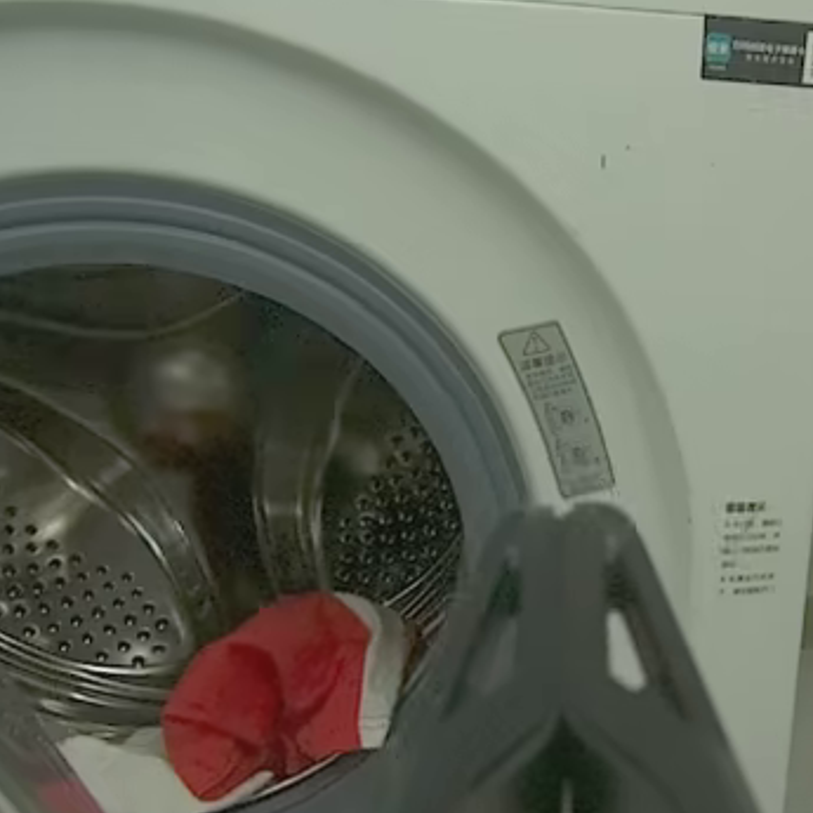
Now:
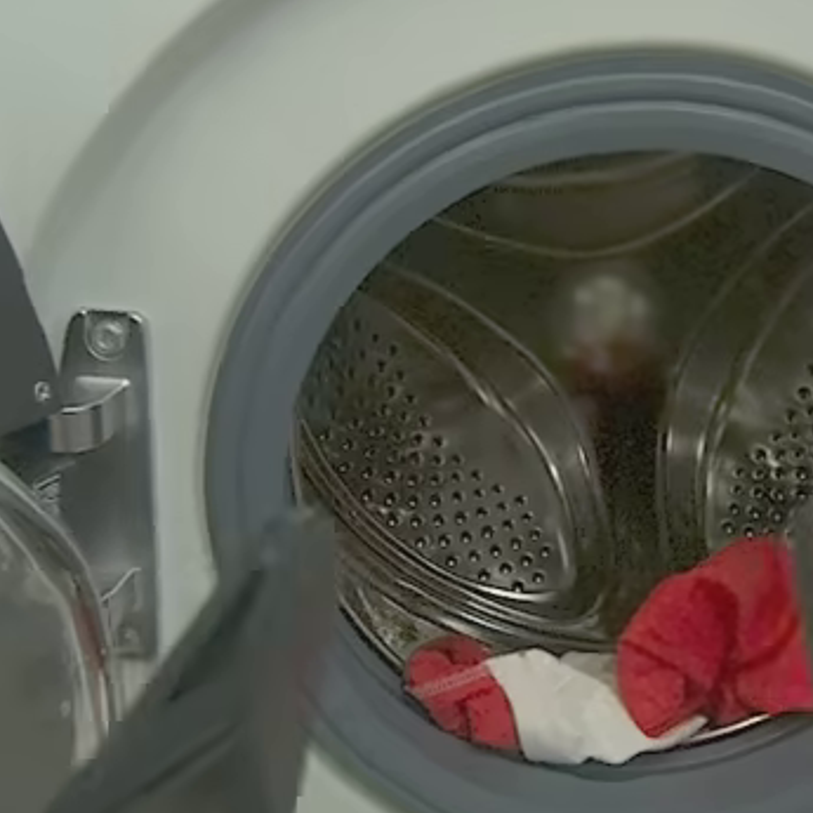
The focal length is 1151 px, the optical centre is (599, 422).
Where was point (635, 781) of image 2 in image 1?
out of view
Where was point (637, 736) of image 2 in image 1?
[191, 802]
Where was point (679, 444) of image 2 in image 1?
[276, 507]
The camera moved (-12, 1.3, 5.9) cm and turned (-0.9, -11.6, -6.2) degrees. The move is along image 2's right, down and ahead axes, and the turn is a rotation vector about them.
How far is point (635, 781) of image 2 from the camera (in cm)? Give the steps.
Same point in image 1: out of view, so can't triangulate
Depth ≈ 52.9 cm
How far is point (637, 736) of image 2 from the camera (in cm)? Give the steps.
Same point in image 1: (191, 802)
Lens distortion: small
With the camera's turn undone = (191, 802) rotated by (0.9, 11.6, 6.2) degrees = (405, 732)
Parallax in x = 405 - 637 = -232 px
Pixels from centre = 405 - 599 = -194 px
Depth = (focal length × move right - pixels from centre × move ahead) / parallax = (1151 × (-12) - (-194) × 5.9) / (-232) = (-13812 - (-1144.6)) / (-232) = -12667.4 / (-232) = 54.6 cm
